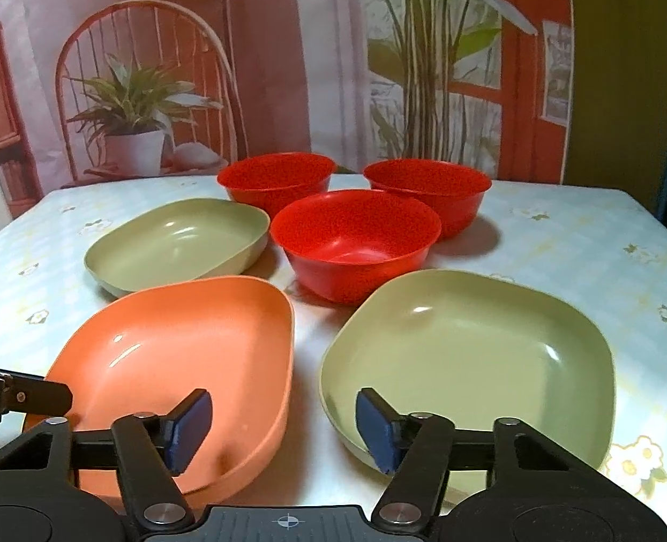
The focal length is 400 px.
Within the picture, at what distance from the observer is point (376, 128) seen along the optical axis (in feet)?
1.86

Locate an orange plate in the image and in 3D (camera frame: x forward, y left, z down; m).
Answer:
(179, 362), at (0.210, 0.086, 0.051)

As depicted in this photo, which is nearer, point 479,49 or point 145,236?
point 145,236

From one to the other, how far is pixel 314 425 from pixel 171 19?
626 millimetres

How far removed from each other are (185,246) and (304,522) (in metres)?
0.34

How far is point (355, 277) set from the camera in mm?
239

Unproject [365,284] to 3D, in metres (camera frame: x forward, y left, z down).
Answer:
(0.244, -0.019, 0.008)

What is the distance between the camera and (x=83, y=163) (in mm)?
693

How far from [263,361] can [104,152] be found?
26.74 inches

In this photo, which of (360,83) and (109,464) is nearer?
(109,464)

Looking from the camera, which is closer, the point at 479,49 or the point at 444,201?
the point at 444,201

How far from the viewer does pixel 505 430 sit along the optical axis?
0.08m

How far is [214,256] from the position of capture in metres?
0.34

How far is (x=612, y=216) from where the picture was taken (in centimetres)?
40.4

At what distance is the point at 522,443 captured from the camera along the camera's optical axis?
77 mm

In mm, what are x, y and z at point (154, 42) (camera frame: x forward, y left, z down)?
(535, 281, -385)

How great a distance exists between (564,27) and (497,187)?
0.881 feet

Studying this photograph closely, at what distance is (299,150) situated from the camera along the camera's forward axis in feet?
2.00
